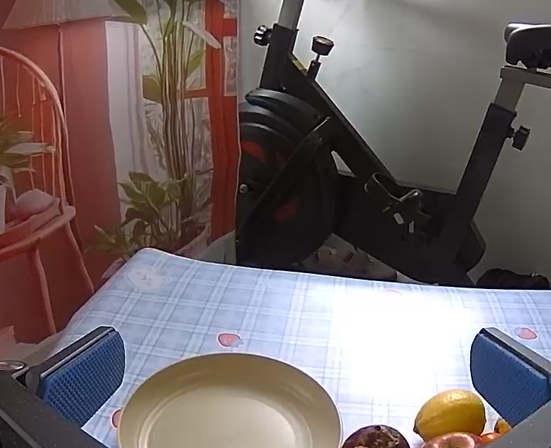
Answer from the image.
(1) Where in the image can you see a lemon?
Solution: 451,413
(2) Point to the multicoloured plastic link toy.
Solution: not visible
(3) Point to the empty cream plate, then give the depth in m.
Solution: 191,438, 0.45 m
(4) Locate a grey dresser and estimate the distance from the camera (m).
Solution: grey dresser not visible
